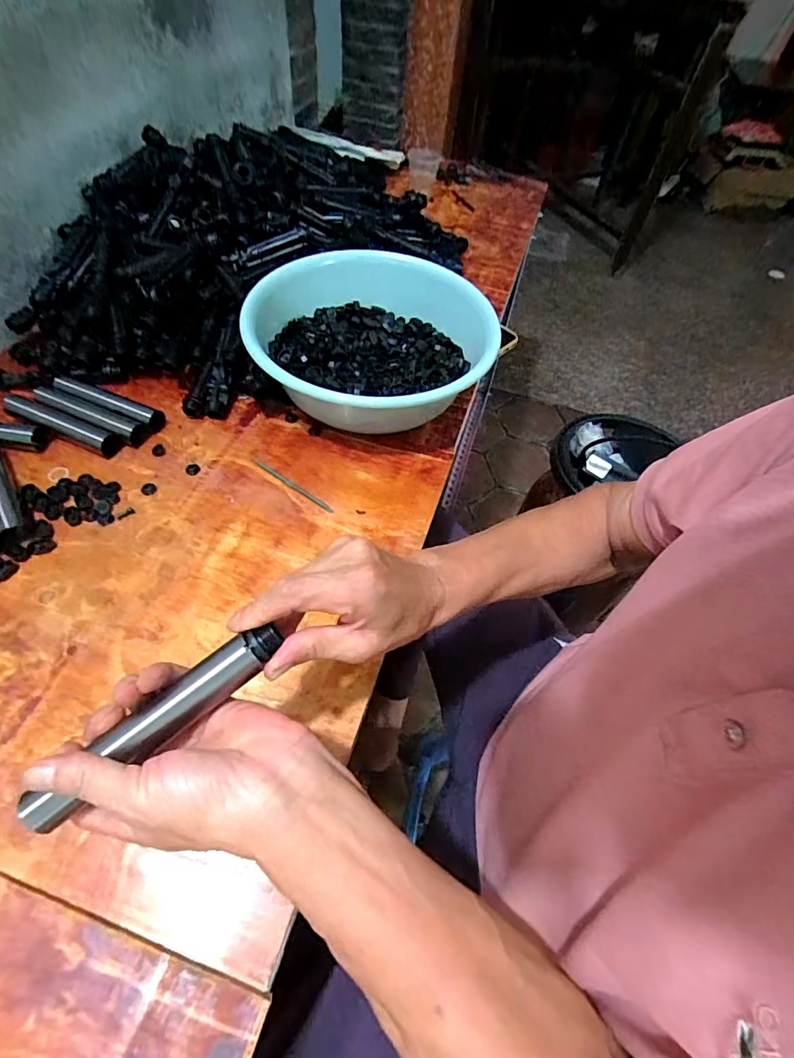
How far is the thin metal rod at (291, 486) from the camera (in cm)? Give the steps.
Endpoints: (256, 462), (332, 511)
Real size ≈ 10.1 cm
Size in pixels = √((332 − 256)² + (511 − 462)²) = 90 px
Focal length ≈ 460 px
Distance from the camera = focal length × real size / size in pixels = 460 × 10.1 / 90 = 51.6 cm
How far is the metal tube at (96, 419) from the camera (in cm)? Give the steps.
Endpoints: (34, 389), (145, 438)
Real size ≈ 14.0 cm
Size in pixels = √((145 − 34)² + (438 − 389)²) = 121 px
Distance from the camera = focal length × real size / size in pixels = 460 × 14.0 / 121 = 53.2 cm
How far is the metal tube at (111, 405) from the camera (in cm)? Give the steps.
Endpoints: (53, 379), (165, 424)
Real size ≈ 14.3 cm
Size in pixels = √((165 − 53)² + (424 − 379)²) = 121 px
Distance from the camera = focal length × real size / size in pixels = 460 × 14.3 / 121 = 54.4 cm
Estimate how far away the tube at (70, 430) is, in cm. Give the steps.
Endpoints: (3, 397), (120, 450)
Real size ≈ 14.5 cm
Size in pixels = √((120 − 3)² + (450 − 397)²) = 128 px
Distance from the camera = focal length × real size / size in pixels = 460 × 14.5 / 128 = 52.1 cm
